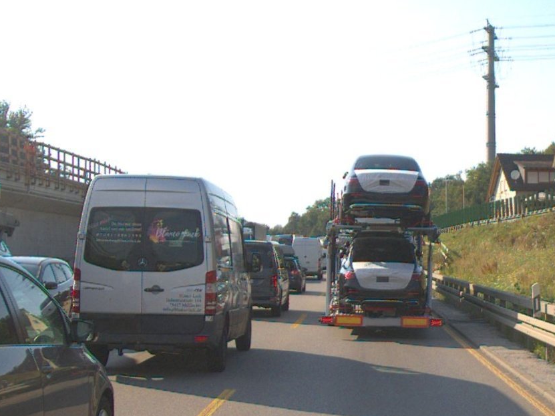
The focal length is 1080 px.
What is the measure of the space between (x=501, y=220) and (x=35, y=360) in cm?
7323

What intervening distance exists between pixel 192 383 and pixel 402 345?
7149 millimetres

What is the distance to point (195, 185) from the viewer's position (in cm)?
1437

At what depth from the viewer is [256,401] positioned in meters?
12.3

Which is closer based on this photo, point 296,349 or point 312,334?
point 296,349

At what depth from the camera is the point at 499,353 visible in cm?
1808

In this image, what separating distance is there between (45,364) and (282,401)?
6.36 metres

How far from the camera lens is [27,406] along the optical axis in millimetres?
5637

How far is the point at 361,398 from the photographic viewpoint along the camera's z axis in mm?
12739

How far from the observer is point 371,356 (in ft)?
59.4

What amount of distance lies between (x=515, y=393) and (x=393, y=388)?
1634 mm

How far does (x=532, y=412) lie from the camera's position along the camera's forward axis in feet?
37.0

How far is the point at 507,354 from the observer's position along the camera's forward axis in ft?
59.6

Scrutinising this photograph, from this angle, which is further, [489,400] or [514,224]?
[514,224]

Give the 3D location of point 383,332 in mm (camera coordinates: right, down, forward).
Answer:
(2365, 2664, 24024)

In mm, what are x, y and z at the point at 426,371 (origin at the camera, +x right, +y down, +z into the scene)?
(2212, 2318, 15867)

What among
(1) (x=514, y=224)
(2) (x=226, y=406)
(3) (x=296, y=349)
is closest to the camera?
(2) (x=226, y=406)

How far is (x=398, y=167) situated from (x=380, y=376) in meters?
7.68

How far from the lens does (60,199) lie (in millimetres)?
56231

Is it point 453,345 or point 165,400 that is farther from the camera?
point 453,345

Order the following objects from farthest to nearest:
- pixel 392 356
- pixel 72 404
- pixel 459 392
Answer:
pixel 392 356, pixel 459 392, pixel 72 404

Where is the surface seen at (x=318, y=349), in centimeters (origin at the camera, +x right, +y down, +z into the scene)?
(74, 244, 1947)

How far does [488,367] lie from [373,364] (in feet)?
6.01
